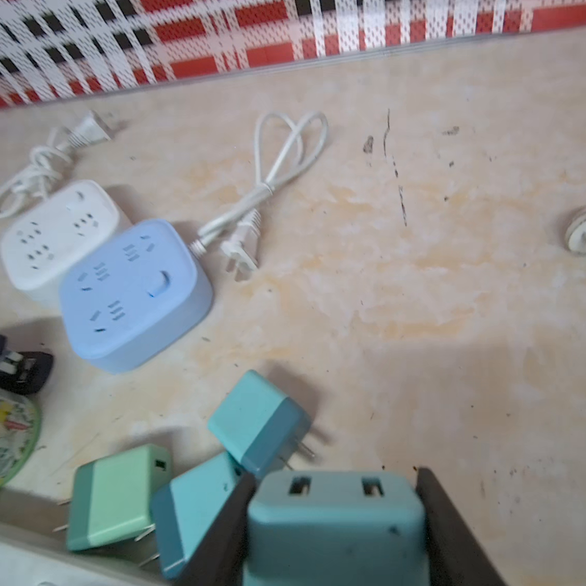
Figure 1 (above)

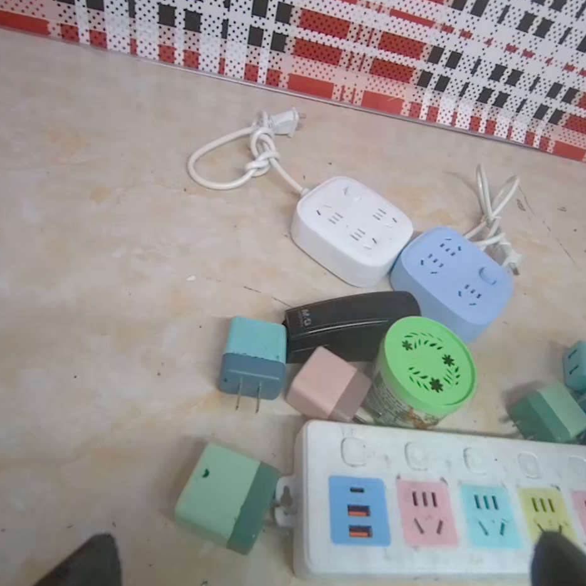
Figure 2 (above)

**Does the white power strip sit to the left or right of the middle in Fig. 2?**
right

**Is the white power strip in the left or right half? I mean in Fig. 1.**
left

